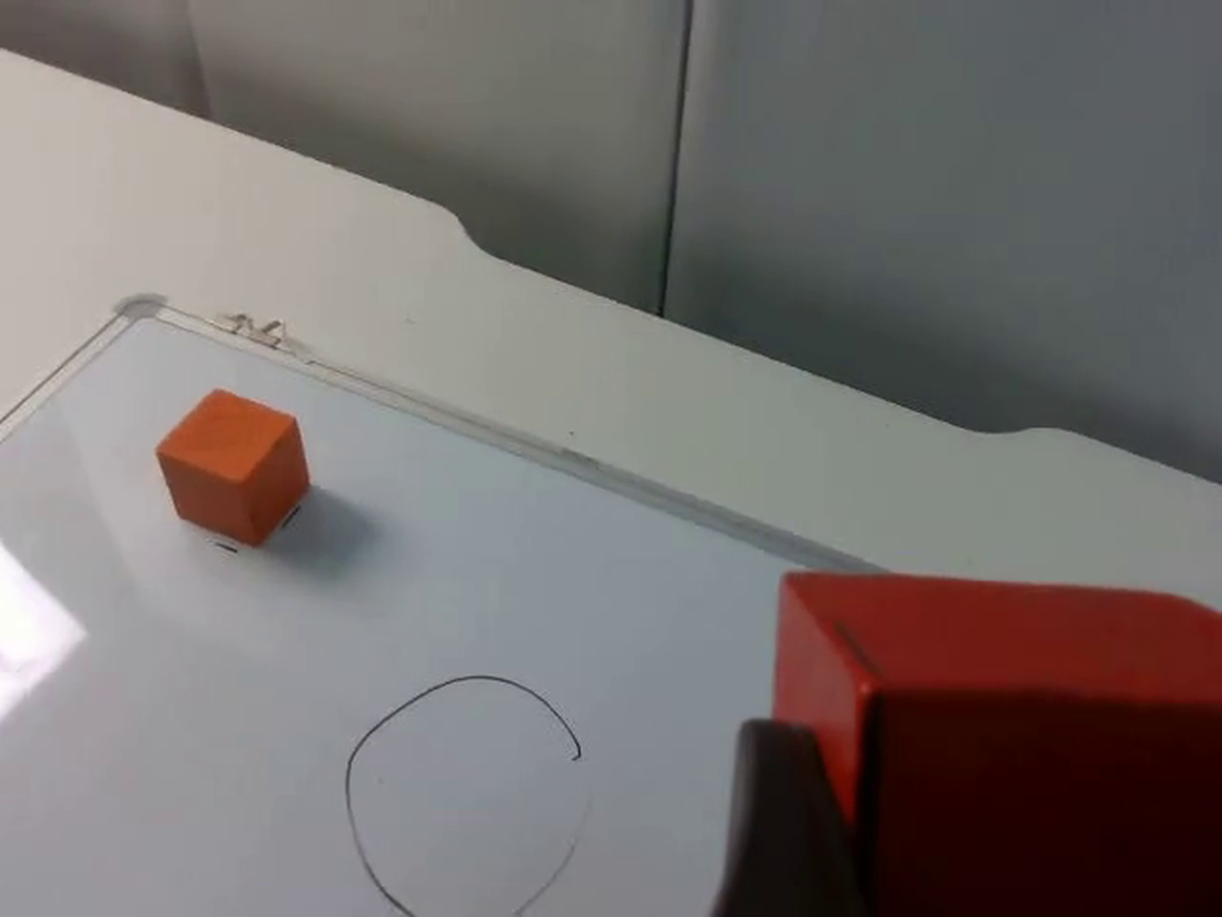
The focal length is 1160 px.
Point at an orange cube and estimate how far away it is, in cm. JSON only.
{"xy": [231, 459], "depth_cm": 56.7}
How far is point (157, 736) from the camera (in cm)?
52.8
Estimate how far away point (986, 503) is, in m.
0.663
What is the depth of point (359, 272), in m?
0.759
